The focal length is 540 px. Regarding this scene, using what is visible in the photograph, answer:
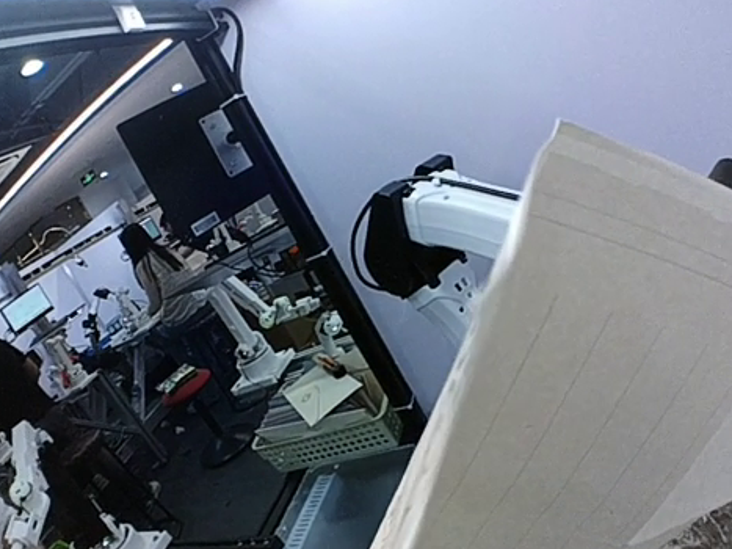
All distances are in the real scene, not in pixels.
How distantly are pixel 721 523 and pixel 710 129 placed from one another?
0.464 meters

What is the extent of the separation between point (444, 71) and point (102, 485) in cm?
315.0

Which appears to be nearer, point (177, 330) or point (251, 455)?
point (251, 455)

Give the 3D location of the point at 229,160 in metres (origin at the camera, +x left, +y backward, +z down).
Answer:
(0.226, -0.862, -0.189)

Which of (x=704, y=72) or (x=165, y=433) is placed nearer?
(x=704, y=72)

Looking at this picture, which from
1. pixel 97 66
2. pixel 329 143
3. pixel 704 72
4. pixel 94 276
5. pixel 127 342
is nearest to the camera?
pixel 704 72

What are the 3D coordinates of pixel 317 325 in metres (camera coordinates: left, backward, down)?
(0.118, -1.303, 0.124)

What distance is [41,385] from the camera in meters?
2.872

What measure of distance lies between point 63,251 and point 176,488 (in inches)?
76.53

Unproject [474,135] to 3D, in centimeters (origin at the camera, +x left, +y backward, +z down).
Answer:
(-13.6, -65.8, -17.6)

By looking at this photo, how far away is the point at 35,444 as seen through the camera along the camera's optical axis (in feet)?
2.653

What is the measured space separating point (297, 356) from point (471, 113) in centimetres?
89.8

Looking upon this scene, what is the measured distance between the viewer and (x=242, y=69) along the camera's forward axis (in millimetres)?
704

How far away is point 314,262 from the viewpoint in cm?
77.6

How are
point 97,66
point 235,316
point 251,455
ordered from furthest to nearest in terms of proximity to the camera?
point 97,66 > point 251,455 > point 235,316

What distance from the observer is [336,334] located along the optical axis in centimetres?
126.5

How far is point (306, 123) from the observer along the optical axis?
2.338 ft

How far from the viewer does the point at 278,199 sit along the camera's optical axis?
756 millimetres

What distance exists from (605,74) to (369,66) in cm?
29.7

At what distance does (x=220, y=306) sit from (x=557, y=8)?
3.493 ft

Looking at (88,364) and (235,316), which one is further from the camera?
(88,364)

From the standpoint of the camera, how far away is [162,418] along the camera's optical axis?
11.660 ft

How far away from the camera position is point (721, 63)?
20.71 inches
